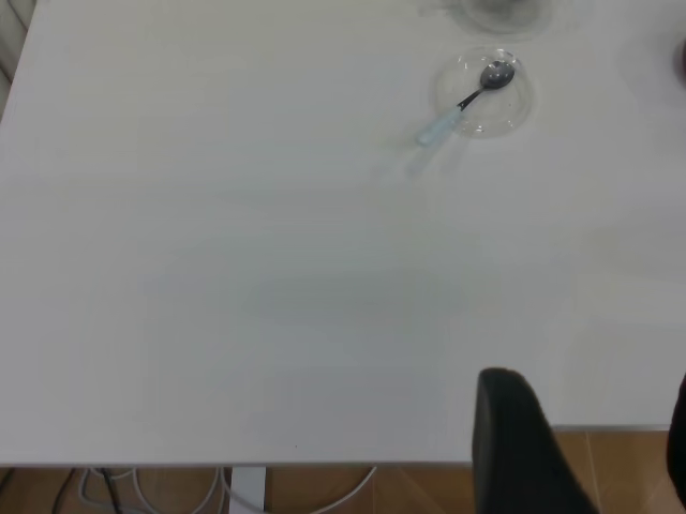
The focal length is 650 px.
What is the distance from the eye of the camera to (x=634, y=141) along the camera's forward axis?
1.821 ft

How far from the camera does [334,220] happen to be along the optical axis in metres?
0.529

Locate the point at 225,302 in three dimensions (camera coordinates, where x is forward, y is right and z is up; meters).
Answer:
(0.501, -0.095, -0.029)

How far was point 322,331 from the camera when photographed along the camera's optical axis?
0.489m

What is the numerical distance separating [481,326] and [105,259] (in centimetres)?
29.5

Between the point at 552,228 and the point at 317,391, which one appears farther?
the point at 552,228

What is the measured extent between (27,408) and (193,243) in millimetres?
167

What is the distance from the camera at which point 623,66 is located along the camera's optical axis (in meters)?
0.589

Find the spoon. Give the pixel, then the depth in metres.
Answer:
[461,105], 0.569 metres

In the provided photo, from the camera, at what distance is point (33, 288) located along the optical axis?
508 millimetres

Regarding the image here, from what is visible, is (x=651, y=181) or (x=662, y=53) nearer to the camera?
(x=651, y=181)

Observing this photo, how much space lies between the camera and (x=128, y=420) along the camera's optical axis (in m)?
0.465

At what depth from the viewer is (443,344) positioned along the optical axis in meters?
0.483

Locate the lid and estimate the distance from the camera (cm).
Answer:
(488,90), 57.9 cm

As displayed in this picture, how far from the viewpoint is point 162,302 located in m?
0.501

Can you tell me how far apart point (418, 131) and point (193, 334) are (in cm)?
25.3

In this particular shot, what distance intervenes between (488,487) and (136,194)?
504 mm

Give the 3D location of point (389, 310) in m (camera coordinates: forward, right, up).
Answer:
(0.495, 0.030, -0.034)
